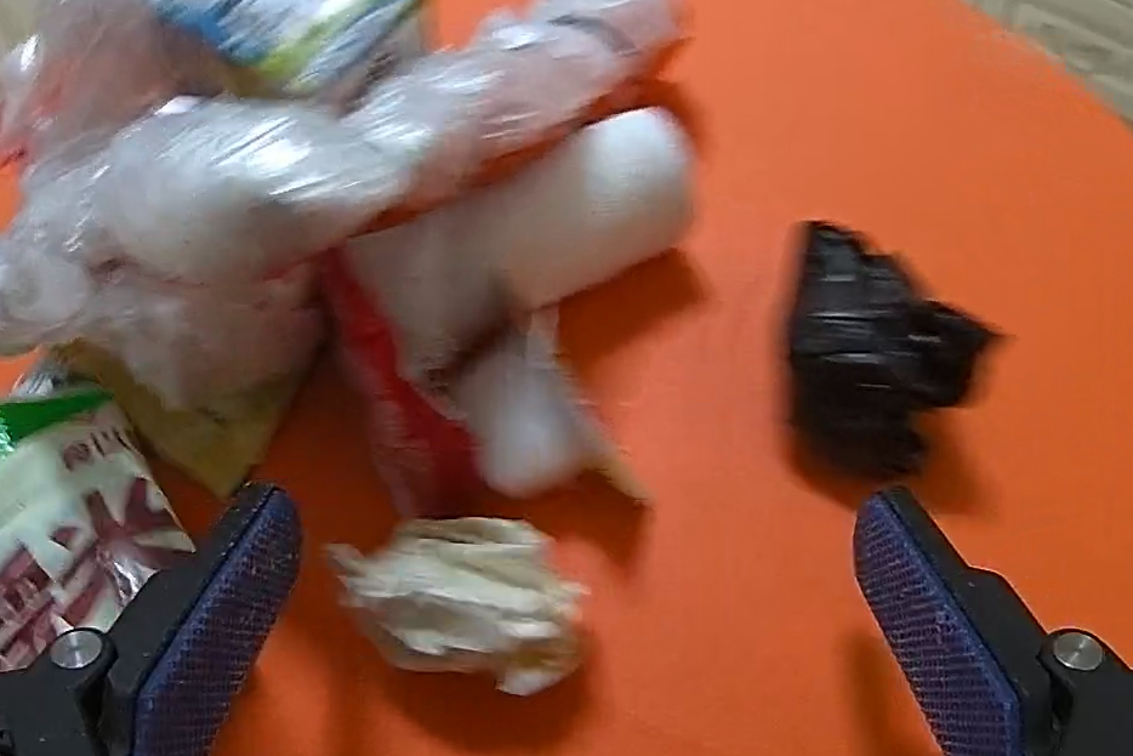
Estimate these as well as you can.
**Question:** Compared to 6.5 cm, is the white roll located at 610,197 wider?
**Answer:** Nope.

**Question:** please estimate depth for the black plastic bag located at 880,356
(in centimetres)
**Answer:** Approx. 12.6 cm.

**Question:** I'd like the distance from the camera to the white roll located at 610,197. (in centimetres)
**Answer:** Approx. 15.3 cm.

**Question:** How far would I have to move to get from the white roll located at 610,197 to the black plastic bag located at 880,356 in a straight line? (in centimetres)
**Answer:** Approx. 6.3 cm.

